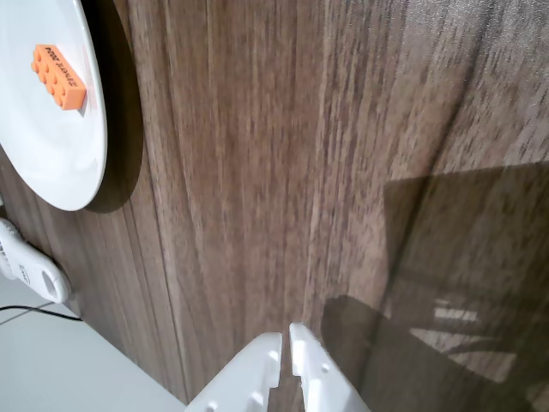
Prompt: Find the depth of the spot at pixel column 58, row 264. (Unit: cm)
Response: 36.4 cm

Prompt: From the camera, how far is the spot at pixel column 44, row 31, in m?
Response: 0.187 m

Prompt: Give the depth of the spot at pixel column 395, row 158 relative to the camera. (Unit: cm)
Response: 9.9 cm

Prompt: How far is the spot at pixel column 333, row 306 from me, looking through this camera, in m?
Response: 0.137 m

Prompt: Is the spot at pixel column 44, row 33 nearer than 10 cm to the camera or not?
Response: nope

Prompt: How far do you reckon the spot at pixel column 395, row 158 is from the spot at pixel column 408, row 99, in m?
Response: 0.018 m

